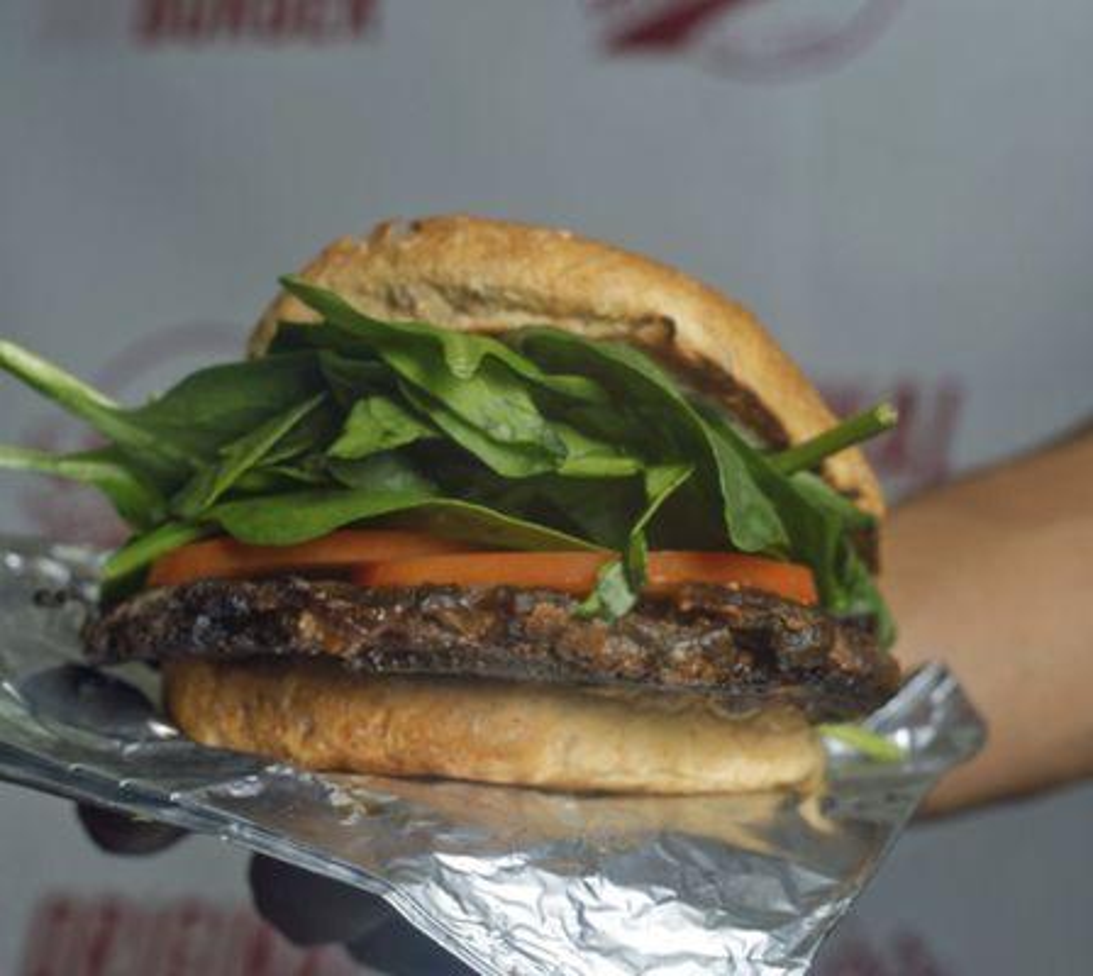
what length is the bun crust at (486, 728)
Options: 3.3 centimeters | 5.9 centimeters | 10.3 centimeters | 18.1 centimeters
10.3 centimeters
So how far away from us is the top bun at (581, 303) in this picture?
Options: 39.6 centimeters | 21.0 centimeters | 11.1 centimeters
39.6 centimeters
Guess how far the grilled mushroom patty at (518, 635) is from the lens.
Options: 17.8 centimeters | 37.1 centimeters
37.1 centimeters
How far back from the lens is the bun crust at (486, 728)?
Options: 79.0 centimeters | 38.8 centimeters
38.8 centimeters
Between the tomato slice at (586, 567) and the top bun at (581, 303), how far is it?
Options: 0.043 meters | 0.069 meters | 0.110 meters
0.043 meters
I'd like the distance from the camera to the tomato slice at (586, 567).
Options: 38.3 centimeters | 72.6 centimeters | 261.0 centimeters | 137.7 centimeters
38.3 centimeters
